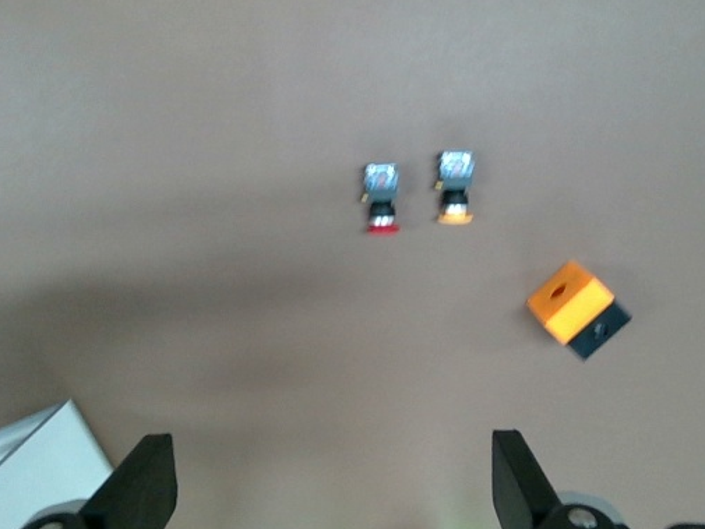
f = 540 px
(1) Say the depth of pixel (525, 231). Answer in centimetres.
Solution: 62.3 centimeters.
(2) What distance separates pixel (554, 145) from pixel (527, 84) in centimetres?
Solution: 7.5 centimeters.
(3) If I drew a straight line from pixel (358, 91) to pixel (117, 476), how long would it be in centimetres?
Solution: 52.1 centimeters.
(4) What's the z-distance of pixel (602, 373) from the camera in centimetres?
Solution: 66.9 centimeters.
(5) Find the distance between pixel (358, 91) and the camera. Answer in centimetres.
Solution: 58.7 centimeters.
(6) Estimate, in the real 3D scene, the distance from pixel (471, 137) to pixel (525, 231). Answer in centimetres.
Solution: 12.7 centimeters.
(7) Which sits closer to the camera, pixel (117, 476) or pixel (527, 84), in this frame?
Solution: Pixel (117, 476).
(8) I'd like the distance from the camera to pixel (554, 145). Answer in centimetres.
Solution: 59.4 centimeters.
